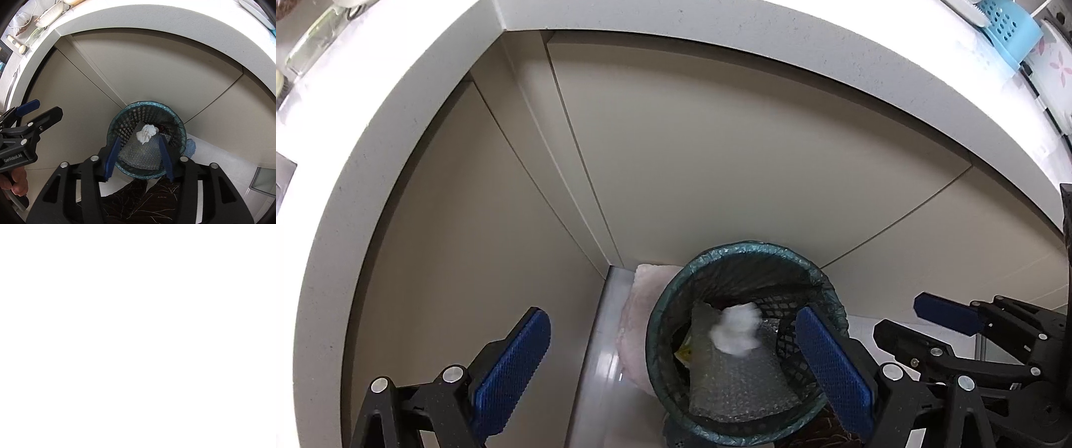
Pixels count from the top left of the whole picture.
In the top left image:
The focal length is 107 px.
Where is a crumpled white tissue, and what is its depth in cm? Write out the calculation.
Location: (146, 133)
Opposite edges: (138, 140), (153, 125)
Apparent size = sqrt((153 - 138)**2 + (140 - 125)**2) = 21 px
Physical size ~ 9.2 cm
Depth = focal length * physical size / apparent size = 107 * 9.2 / 21 = 46.9 cm
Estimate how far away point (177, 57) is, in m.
0.152
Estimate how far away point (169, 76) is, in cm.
21.5
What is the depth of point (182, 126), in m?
0.332
